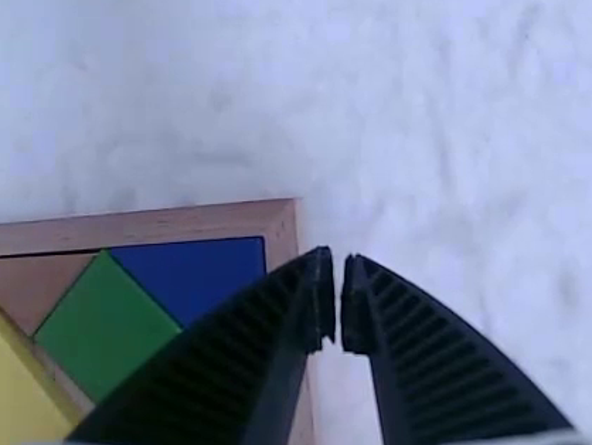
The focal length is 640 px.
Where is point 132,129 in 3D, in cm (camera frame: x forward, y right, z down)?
(20.5, -5.1, -2.9)

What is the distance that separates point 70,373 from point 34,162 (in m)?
0.068

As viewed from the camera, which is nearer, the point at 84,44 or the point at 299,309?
the point at 299,309

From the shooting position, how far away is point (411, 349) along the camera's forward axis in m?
0.103

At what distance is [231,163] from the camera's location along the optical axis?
0.639 ft

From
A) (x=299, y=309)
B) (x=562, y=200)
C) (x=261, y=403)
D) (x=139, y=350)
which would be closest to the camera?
(x=261, y=403)

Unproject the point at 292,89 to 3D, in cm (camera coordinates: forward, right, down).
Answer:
(18.7, -0.1, -3.9)

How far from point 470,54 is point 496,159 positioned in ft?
0.097

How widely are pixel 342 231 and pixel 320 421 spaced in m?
0.054

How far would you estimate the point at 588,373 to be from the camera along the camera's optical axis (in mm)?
166

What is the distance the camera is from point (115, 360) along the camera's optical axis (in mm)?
198

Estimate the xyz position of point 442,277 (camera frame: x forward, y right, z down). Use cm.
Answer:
(17.7, 4.0, 1.5)

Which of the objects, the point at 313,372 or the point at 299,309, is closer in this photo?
the point at 299,309

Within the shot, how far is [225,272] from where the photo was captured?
187 mm

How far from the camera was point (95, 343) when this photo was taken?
0.200m

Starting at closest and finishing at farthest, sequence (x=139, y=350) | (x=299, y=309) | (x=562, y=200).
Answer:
(x=299, y=309), (x=562, y=200), (x=139, y=350)

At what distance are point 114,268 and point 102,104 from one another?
0.173 feet

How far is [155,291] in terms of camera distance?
194 millimetres

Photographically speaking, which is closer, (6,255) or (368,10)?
(368,10)

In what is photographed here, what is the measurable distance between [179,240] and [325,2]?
0.081 meters

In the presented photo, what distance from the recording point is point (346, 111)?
182 mm

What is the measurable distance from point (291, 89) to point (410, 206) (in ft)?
0.160

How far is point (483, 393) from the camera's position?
9.3cm
